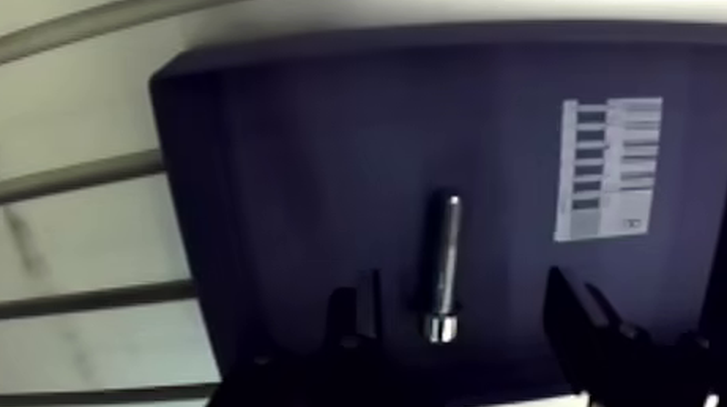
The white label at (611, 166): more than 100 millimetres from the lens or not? Yes.
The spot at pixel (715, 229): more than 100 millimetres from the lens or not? Yes.
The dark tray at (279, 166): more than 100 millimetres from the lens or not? Yes.
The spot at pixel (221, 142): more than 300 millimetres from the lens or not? No.
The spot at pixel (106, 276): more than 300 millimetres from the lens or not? No.
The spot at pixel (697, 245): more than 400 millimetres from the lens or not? No.
